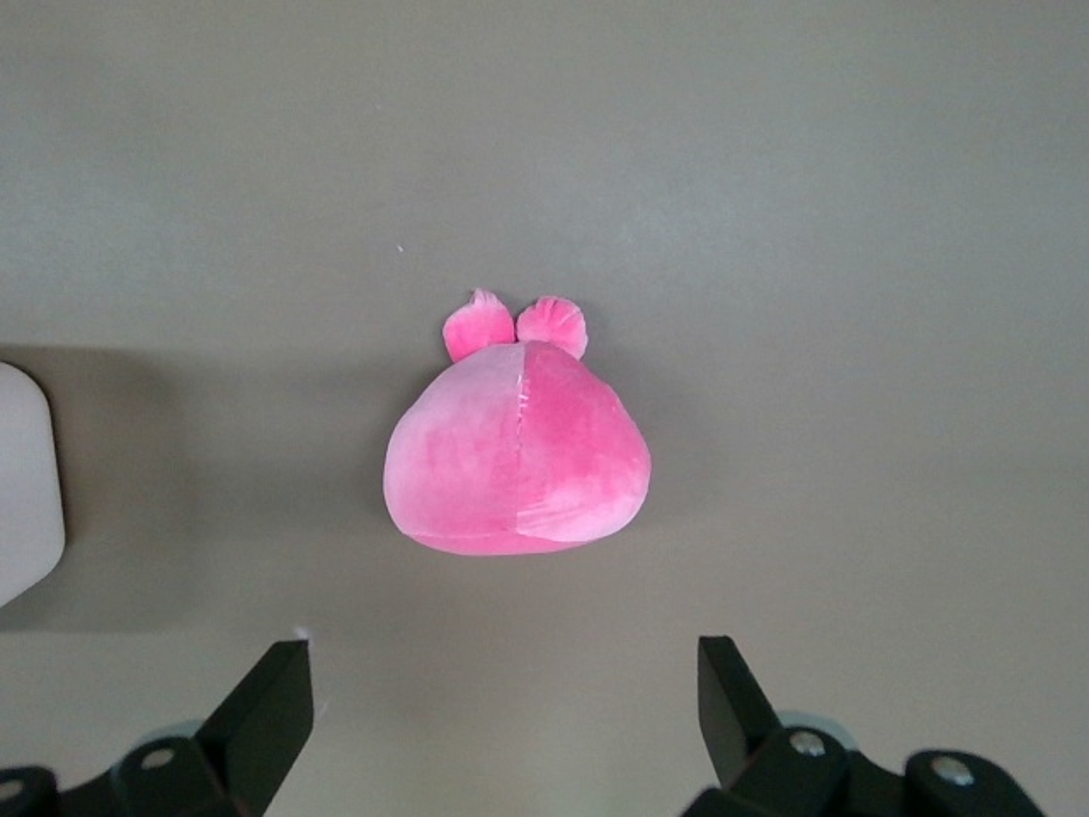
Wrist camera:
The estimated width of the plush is 17.0 cm.
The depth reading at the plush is 42.4 cm.
